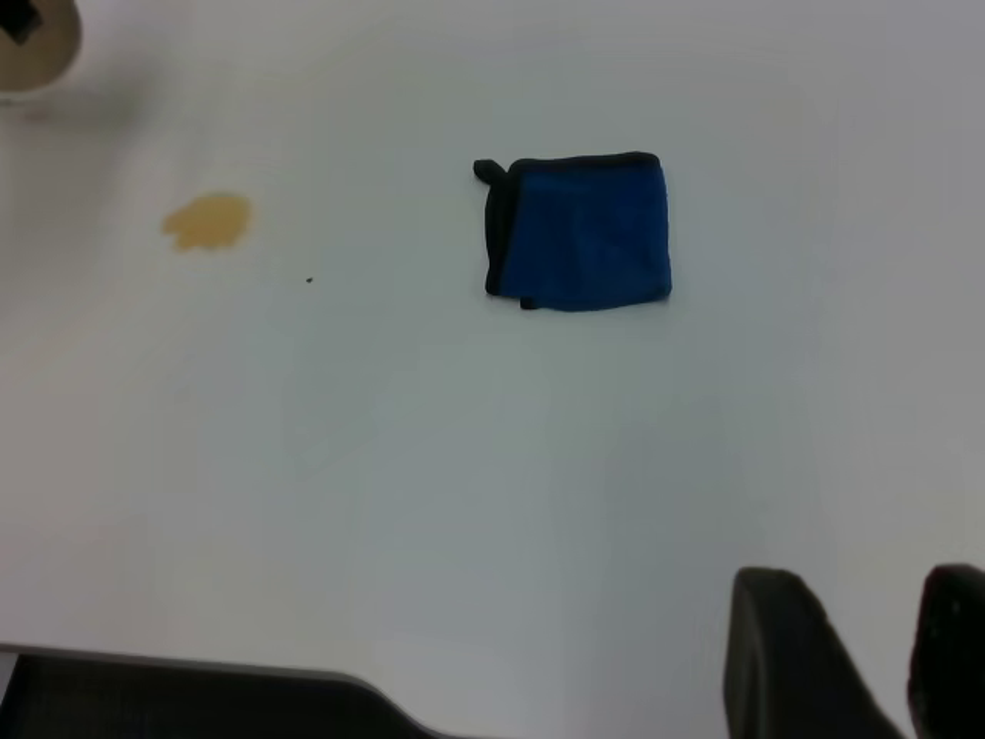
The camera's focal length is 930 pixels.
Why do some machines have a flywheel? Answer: A flywheel stores rotational energy and helps keep the machine's speed steady.
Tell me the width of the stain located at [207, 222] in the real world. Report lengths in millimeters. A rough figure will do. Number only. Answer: 58
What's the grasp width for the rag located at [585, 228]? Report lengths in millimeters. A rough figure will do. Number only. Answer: 114
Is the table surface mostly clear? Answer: Yes, most of the table surface is empty.
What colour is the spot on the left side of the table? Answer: The spot is a yellowish-tan colour.
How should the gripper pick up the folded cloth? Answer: Close the fingers gently on a raised fold or edge of the cloth and lift it slowly.
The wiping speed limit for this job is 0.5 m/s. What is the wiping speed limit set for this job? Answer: 0.5 m/s
